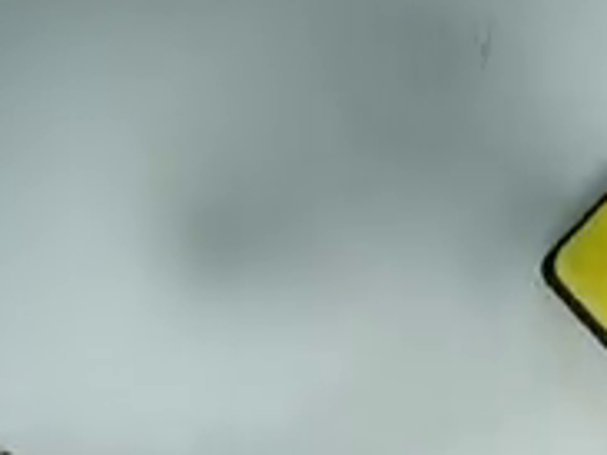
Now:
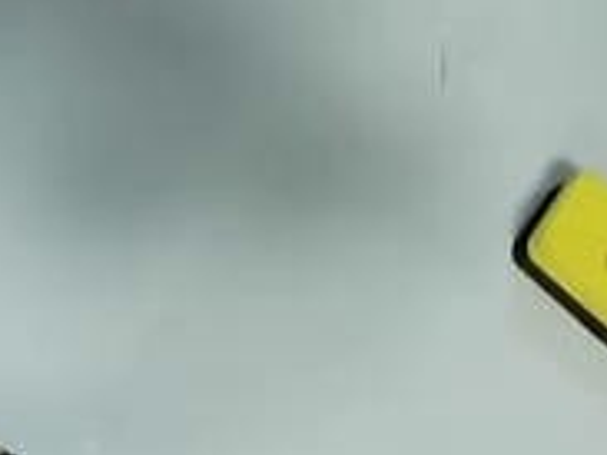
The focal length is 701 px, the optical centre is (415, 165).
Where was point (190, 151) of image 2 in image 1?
[186, 113]
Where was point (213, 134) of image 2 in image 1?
[214, 97]
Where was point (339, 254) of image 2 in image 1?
[335, 243]
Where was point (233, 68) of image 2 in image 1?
[248, 28]
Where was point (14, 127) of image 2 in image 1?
[13, 74]
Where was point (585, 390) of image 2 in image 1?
out of view
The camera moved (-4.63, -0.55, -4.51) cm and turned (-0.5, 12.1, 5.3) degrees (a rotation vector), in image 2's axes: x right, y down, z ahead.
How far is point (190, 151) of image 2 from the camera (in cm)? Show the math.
In image 1: (186, 113)
Lens distortion: too large to triangulate
Estimated depth ≈ 27.0 cm
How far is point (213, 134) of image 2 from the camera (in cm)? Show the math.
In image 1: (214, 97)
Lens distortion: too large to triangulate
Estimated depth ≈ 27.6 cm
